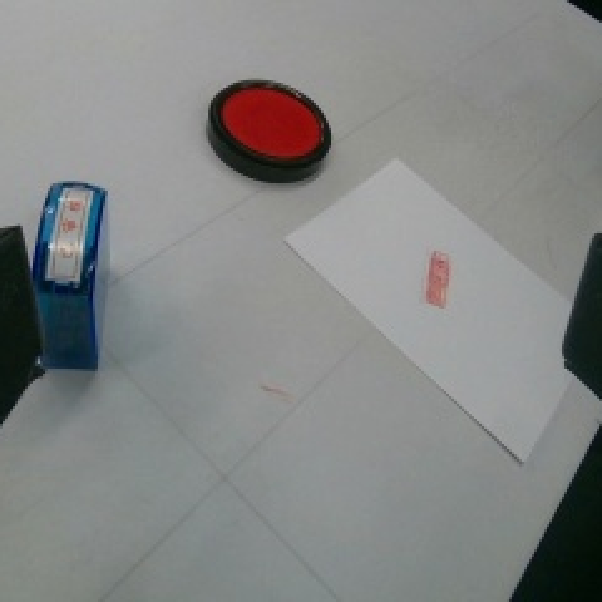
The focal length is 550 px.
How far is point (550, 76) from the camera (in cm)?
42.6
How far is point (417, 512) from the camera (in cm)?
21.3
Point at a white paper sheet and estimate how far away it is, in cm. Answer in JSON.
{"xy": [482, 342], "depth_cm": 26.7}
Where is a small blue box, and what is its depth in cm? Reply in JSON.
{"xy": [71, 257], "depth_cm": 17.3}
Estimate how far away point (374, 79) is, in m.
0.364
